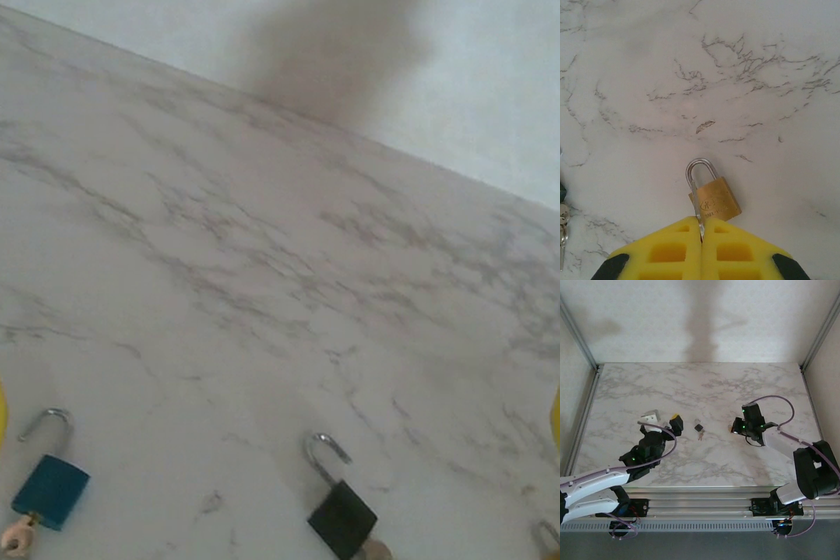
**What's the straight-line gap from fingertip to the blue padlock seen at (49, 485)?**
20.0 cm.

